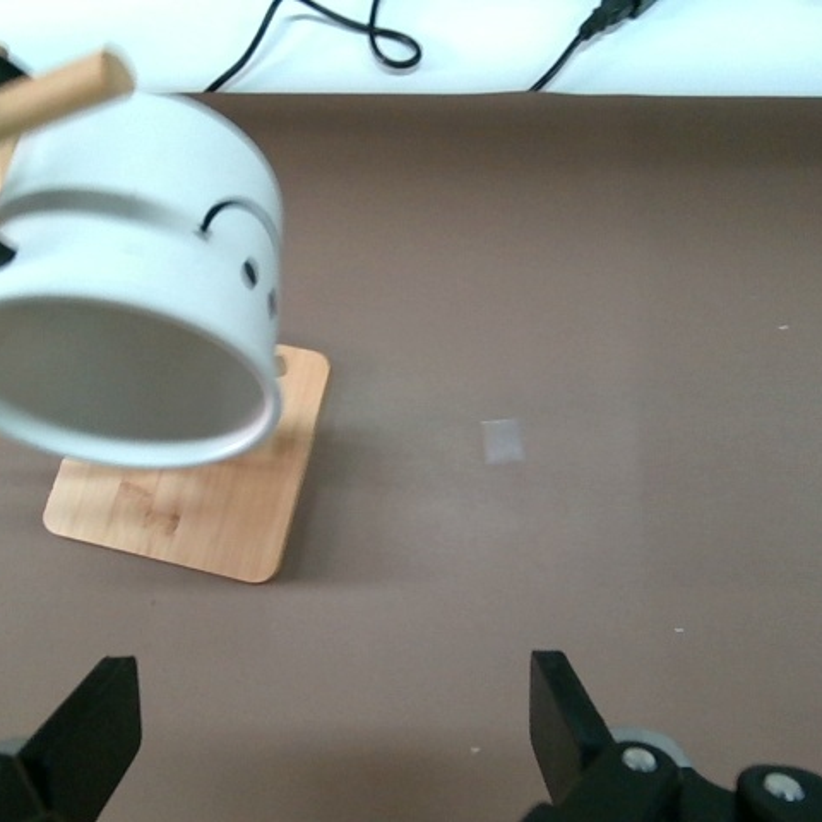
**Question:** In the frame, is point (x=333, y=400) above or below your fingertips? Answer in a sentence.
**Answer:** Point (x=333, y=400) appears above the fingertips in the frame.

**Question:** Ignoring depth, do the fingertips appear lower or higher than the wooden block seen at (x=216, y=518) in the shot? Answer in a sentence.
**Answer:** The fingertips are lower in the shot.

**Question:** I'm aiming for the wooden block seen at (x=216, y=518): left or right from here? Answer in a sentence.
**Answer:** The wooden block seen at (x=216, y=518) lies to the gripper's left.

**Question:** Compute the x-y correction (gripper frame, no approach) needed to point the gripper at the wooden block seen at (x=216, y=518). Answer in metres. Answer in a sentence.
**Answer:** To center the wooden block seen at (x=216, y=518) on the tool axis, the gripper moves 0.097m left and 0.026m down.

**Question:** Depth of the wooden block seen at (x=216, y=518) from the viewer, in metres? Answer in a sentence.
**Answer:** The camera sees the wooden block seen at (x=216, y=518) at a depth of 0.431m.

